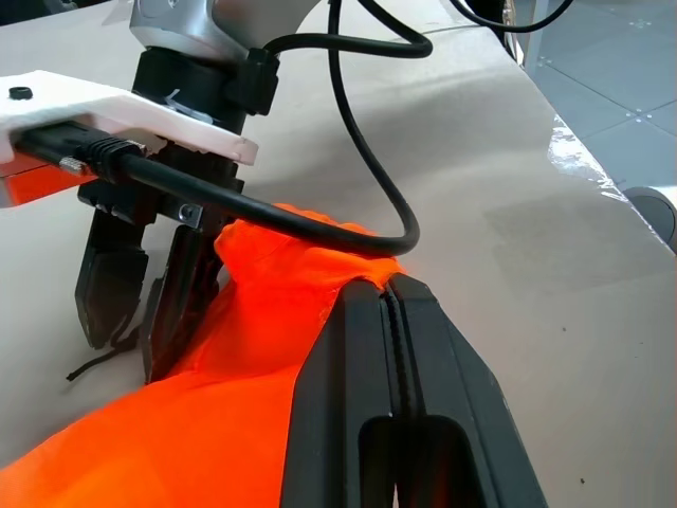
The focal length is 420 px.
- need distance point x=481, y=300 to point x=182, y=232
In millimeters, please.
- About 122 millimeters, straight-line.
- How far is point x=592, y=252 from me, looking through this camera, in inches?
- Around 6.9 inches.
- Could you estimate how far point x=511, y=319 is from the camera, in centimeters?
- Depth: 16.1 centimeters.
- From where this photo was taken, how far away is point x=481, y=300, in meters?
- Around 0.169 meters.
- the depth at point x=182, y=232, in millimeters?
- The camera is 163 millimeters from point x=182, y=232.
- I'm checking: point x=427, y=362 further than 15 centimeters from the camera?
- No
